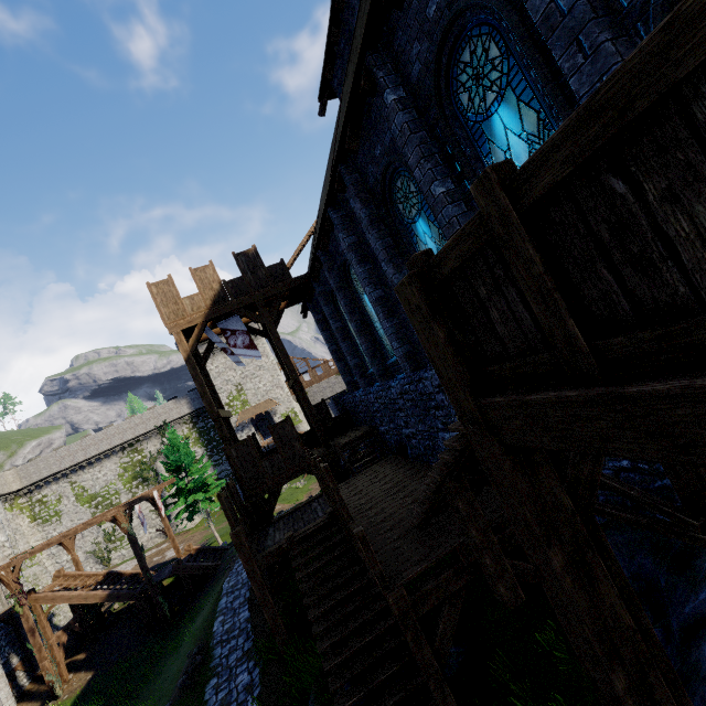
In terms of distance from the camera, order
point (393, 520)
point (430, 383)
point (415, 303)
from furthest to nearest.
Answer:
point (430, 383) → point (393, 520) → point (415, 303)

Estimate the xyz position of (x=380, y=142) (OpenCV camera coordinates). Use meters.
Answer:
(0.61, -4.77, 8.02)

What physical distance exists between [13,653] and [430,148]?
35360mm

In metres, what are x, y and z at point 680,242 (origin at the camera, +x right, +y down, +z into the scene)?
(1.09, -0.37, 1.18)

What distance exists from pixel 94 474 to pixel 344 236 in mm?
51402

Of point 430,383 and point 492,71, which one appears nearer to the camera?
point 492,71

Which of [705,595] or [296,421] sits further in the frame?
[296,421]

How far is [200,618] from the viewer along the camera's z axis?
1677 cm

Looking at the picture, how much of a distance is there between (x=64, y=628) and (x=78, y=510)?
27886 mm

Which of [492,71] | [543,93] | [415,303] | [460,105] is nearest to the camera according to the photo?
[415,303]

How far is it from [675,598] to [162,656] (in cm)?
2284

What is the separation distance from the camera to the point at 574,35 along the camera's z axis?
3529 mm

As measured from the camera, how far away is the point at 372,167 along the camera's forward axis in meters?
8.73

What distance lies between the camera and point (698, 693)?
3.36 metres

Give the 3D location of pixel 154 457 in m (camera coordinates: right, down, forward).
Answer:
(-26.29, 13.84, 46.88)

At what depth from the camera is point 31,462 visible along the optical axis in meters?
43.9

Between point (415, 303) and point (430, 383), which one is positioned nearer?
point (415, 303)

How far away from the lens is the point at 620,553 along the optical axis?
4.69 metres

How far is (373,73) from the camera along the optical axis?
6.54 metres

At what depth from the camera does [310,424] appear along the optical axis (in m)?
18.8

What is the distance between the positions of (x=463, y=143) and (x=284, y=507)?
1333 inches

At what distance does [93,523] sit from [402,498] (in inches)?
840

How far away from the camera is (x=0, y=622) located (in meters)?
22.0
